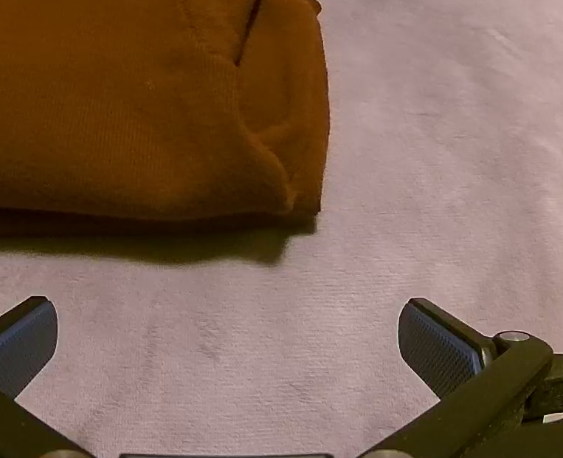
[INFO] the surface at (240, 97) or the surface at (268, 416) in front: the surface at (268, 416)
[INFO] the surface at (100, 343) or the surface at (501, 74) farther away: the surface at (501, 74)
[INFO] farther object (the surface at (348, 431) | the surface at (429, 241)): the surface at (429, 241)
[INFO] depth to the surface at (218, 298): 23.4 cm
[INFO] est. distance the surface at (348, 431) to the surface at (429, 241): 9.9 cm
